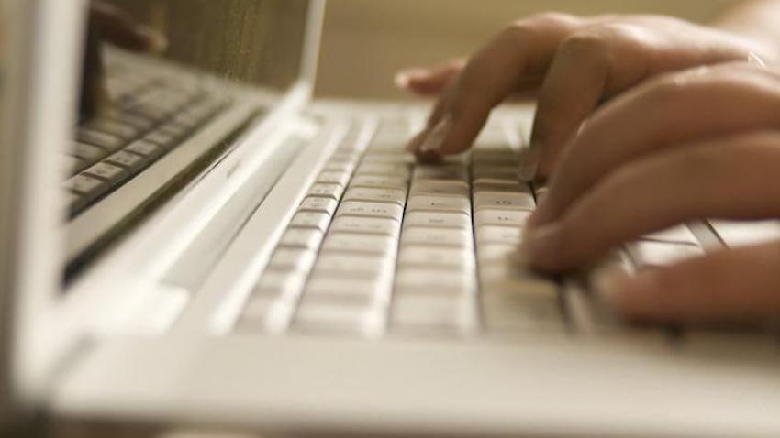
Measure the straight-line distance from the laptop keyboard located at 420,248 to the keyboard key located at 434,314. 42 mm.
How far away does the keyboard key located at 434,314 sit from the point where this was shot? 278 mm.
